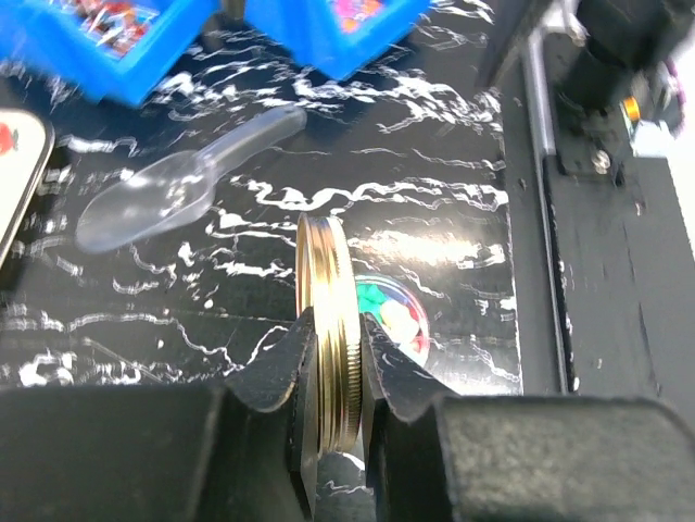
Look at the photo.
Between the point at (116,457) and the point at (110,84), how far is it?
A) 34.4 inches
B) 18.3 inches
B
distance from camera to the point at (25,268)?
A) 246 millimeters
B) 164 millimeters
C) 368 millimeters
C
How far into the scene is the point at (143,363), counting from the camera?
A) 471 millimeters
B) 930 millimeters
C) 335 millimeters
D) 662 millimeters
C
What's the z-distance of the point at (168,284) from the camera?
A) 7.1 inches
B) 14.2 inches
B
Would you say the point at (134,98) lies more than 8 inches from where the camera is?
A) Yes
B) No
A
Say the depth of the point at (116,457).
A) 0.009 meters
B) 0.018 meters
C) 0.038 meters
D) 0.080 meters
C
